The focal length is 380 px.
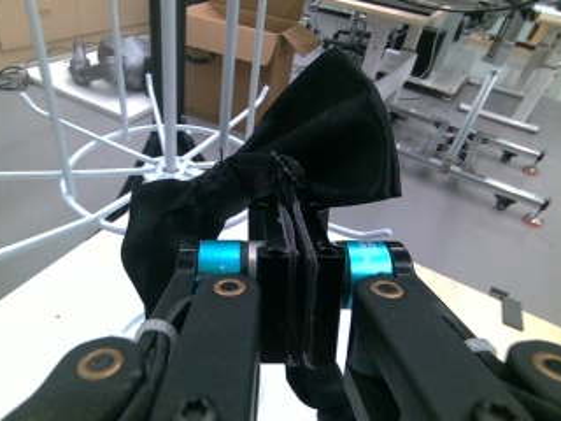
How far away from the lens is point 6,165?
1.48m

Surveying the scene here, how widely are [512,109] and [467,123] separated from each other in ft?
4.83

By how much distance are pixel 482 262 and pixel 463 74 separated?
2.46 meters

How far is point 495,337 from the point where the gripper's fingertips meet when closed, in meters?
0.42

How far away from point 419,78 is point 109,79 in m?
2.27

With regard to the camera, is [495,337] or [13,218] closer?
[495,337]

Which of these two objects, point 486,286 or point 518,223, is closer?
point 486,286

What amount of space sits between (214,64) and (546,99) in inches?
115.46

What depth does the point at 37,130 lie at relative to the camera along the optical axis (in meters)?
1.73

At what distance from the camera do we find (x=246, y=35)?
1705 mm

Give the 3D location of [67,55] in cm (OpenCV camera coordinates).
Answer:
(-148.6, -108.4, 252.0)

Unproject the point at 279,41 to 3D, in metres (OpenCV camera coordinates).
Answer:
(-0.007, -0.764, 1.719)

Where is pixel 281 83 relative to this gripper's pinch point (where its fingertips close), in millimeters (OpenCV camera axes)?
(1, -652, 1823)

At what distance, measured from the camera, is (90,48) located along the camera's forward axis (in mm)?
2518

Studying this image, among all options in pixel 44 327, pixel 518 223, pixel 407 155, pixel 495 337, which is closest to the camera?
pixel 44 327

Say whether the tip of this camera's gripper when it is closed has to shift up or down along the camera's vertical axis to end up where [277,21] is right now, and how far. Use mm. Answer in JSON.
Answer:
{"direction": "up", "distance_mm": 957}

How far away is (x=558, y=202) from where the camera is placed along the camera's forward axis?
1996 mm

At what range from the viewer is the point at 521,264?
156.4cm

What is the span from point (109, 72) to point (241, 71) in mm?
843

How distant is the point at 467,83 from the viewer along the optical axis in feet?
11.33

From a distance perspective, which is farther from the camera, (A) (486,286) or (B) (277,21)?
(B) (277,21)

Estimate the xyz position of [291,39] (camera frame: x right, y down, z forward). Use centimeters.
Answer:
(4.9, -78.9, 176.4)

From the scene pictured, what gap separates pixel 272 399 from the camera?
314 mm

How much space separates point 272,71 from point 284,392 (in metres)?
1.67

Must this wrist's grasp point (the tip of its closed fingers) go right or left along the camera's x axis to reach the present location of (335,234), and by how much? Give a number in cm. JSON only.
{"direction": "right", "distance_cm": 7.5}

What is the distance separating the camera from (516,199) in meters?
1.82

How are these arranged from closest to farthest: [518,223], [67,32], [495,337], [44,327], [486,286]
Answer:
[44,327] < [495,337] < [486,286] < [518,223] < [67,32]
